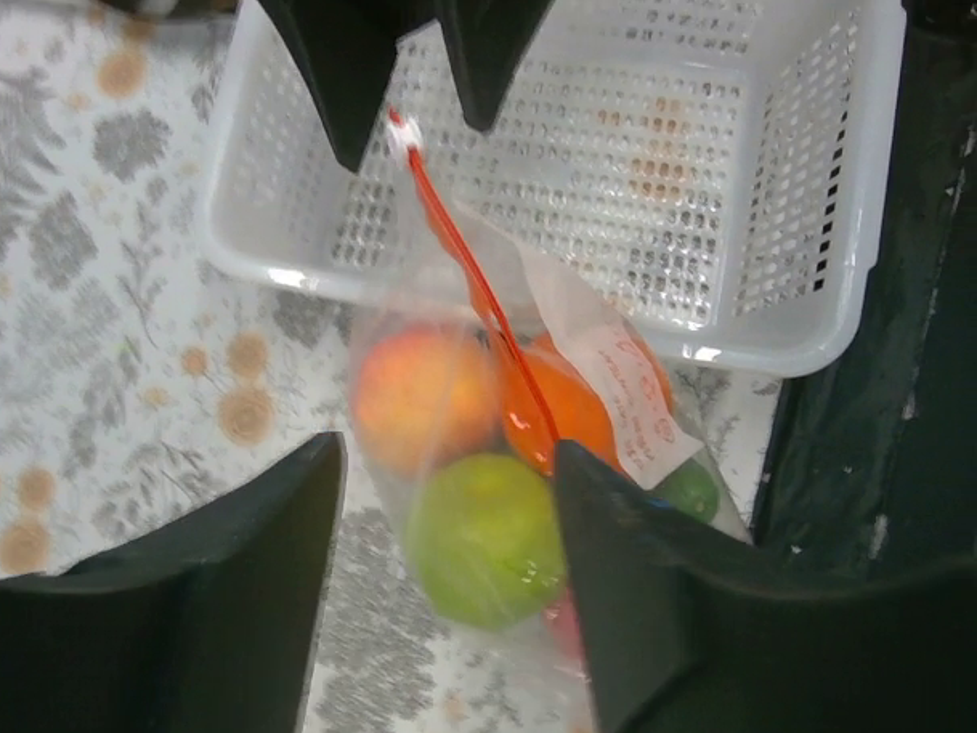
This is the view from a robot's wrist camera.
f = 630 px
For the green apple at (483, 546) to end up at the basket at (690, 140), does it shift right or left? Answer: right
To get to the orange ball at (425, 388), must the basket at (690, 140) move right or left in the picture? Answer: left
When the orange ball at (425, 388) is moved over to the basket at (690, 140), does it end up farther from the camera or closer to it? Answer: farther
